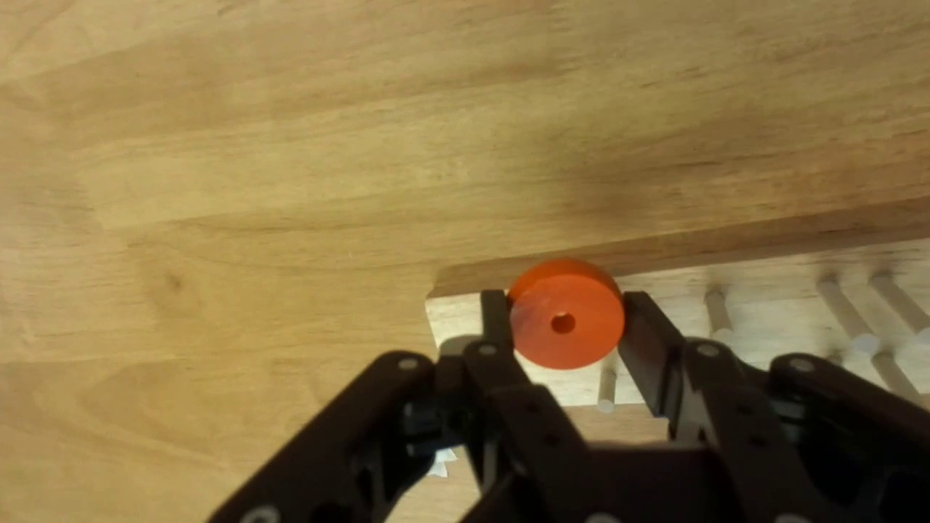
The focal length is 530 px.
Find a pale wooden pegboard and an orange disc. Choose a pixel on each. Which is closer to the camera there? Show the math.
Pale wooden pegboard: at (786, 324), depth ≈ 17.8 cm
Orange disc: at (567, 311), depth ≈ 15.7 cm
Comparison: 15.7 < 17.8
Answer: orange disc
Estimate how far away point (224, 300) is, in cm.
26.9
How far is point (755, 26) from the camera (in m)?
0.16
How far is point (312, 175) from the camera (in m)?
0.23
